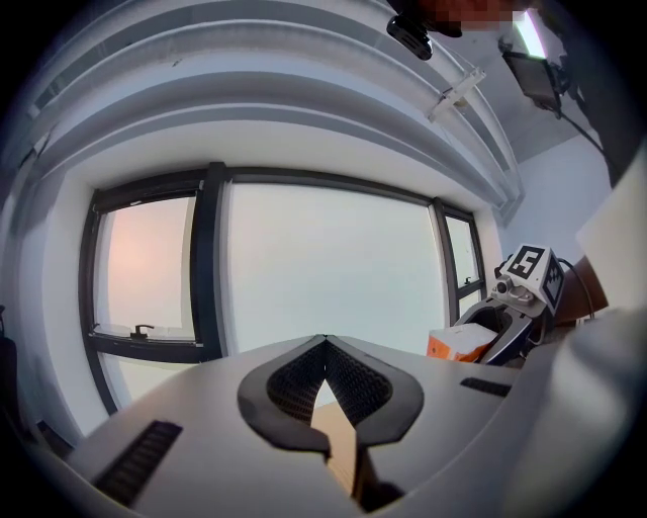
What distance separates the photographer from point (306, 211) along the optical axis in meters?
0.838

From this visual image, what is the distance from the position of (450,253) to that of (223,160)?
174.1 centimetres

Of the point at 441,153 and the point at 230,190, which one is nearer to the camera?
the point at 230,190

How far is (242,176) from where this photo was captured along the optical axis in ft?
2.300

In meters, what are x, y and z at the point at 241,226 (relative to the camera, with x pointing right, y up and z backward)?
(-0.423, 0.172, -0.717)

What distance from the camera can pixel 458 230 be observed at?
1.348m

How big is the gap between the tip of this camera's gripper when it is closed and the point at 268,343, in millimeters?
726

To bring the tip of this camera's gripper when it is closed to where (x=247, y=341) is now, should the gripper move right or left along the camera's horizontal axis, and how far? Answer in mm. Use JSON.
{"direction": "left", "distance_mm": 381}

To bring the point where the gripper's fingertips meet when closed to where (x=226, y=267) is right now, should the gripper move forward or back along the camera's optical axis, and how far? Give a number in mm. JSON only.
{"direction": "forward", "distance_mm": 555}

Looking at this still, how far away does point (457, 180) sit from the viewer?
3.020 feet

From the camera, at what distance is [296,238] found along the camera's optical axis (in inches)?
31.44

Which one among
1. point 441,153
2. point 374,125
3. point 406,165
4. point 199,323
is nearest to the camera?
point 199,323

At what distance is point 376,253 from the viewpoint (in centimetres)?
94.8

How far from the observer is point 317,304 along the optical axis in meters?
0.782

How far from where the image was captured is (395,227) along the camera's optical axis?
1041mm

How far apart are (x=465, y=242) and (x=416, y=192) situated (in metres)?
0.972

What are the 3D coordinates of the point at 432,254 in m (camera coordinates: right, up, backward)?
(0.924, 0.046, -1.150)

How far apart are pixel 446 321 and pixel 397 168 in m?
1.315

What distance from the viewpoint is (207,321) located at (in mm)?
514

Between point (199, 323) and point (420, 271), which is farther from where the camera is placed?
point (420, 271)

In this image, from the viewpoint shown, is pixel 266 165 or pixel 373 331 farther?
pixel 373 331

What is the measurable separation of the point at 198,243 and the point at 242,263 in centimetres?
22.1

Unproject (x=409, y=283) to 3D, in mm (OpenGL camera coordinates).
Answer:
(618, -173, -1010)

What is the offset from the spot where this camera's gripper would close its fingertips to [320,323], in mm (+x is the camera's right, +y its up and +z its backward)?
(-24, -282, -661)

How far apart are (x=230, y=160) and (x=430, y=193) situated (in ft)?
4.853

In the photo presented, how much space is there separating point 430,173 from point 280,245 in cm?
107.1

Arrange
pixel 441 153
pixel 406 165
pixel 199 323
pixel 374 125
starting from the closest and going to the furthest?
pixel 199 323 < pixel 374 125 < pixel 406 165 < pixel 441 153
